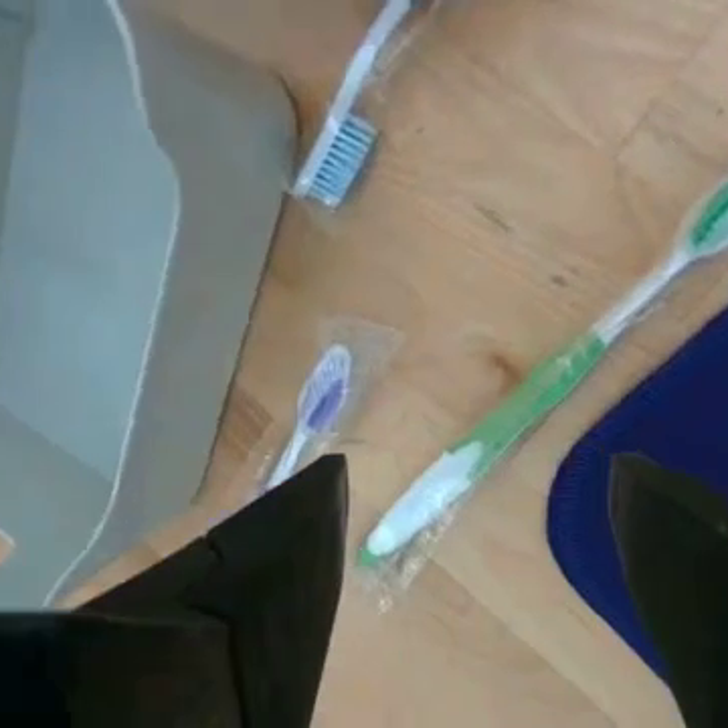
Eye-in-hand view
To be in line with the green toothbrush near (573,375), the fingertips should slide 1.5 in right.
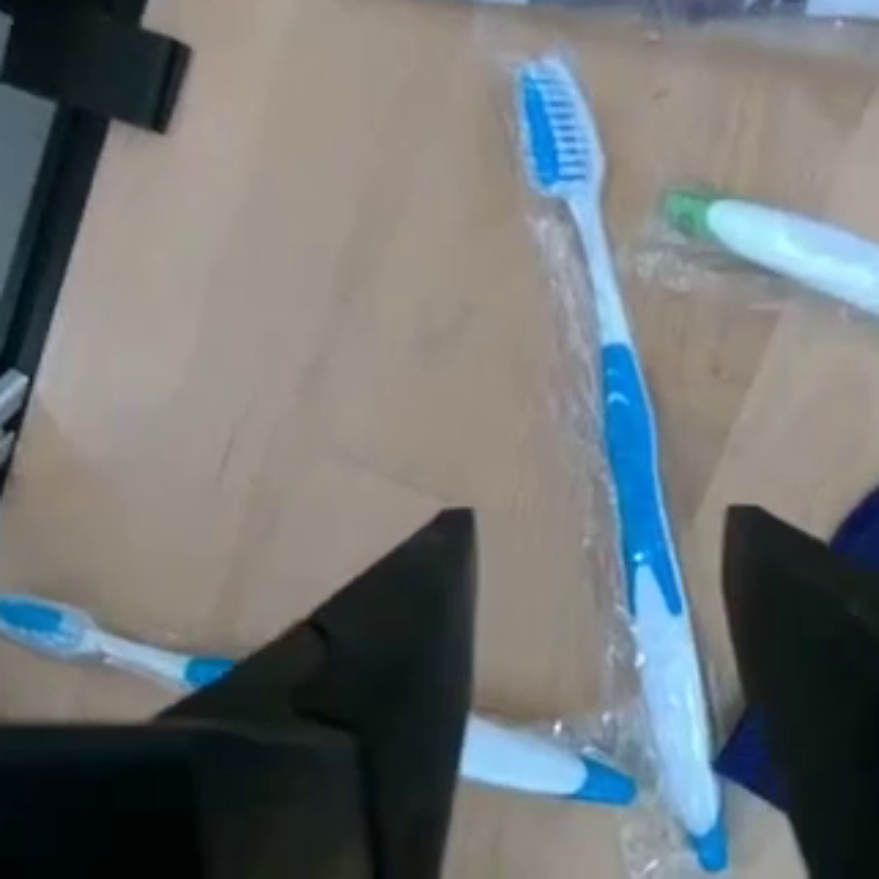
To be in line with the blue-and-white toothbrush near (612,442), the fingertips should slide 0.5 in right.
